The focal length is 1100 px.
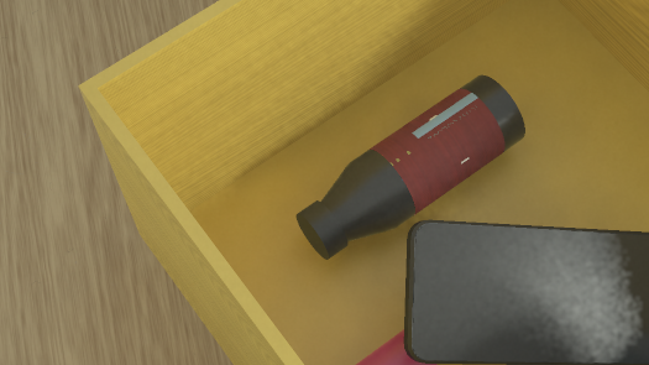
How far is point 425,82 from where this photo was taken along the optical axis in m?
0.661

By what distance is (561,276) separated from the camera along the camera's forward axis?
568mm

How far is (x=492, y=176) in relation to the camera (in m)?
0.634

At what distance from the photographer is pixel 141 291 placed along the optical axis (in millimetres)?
609

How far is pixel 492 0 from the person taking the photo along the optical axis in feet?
2.190

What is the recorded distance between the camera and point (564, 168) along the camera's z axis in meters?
0.636

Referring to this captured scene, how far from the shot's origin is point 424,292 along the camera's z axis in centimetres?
54.4

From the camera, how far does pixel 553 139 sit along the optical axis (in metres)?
0.644
